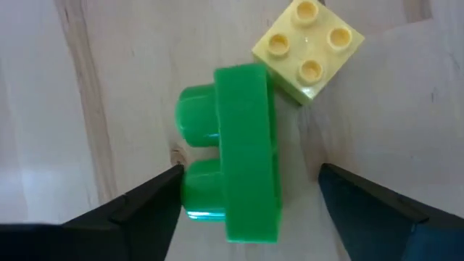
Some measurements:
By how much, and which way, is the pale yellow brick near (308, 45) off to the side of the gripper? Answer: 1.7 centimetres to the right or so.
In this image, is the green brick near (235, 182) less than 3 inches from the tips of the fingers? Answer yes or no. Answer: Yes
